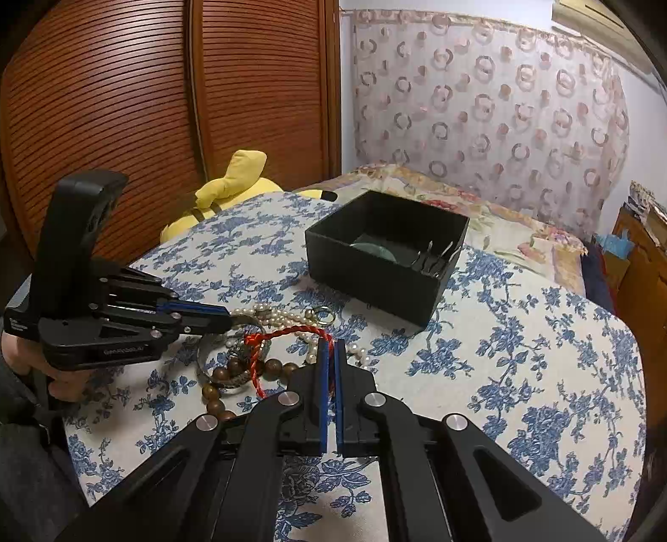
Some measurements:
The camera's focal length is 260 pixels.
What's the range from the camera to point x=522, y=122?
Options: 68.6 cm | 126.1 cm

126.1 cm

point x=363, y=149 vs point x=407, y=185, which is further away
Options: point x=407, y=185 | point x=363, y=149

point x=363, y=149

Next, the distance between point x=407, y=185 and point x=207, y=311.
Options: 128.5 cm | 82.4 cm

128.5 cm

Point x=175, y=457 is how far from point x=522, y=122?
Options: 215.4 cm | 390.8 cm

215.4 cm

